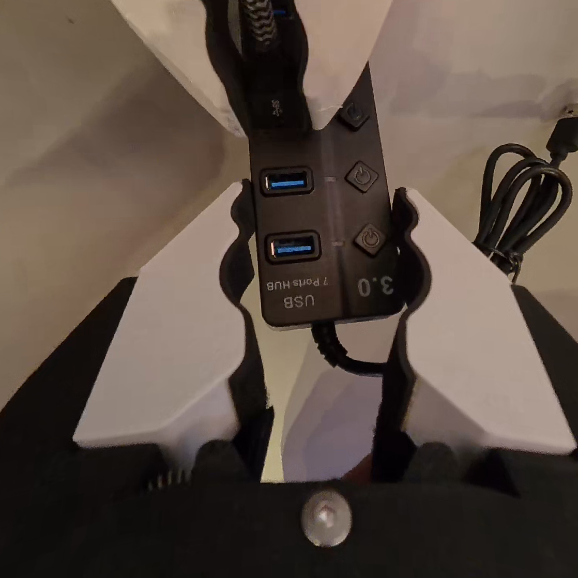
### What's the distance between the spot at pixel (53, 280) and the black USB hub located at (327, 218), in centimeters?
16.6 cm

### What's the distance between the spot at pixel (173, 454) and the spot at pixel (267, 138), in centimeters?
9.8 cm

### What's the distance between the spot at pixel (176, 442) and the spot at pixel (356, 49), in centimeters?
9.3 cm

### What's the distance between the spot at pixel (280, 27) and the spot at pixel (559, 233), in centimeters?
19.3 cm

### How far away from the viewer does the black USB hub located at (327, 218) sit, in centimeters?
13.1 cm

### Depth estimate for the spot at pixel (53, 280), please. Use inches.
9.0 in

